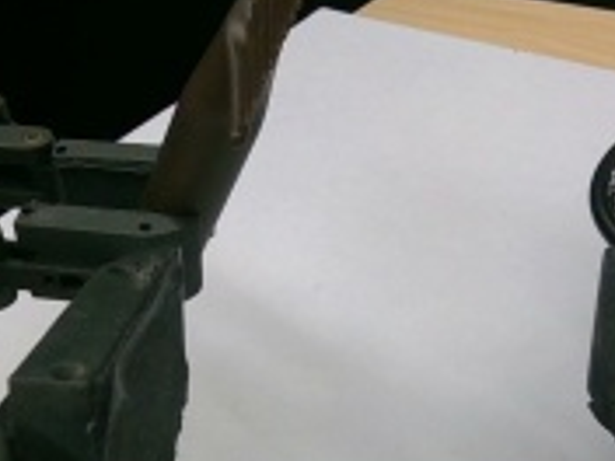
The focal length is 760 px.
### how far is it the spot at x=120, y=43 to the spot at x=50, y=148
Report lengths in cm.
119.9

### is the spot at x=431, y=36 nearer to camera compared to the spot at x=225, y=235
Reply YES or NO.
NO

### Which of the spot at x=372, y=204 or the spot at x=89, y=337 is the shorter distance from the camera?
spot at x=89, y=337

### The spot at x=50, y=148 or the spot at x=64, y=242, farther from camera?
spot at x=50, y=148

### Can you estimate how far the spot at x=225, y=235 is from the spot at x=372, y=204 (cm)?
8.7

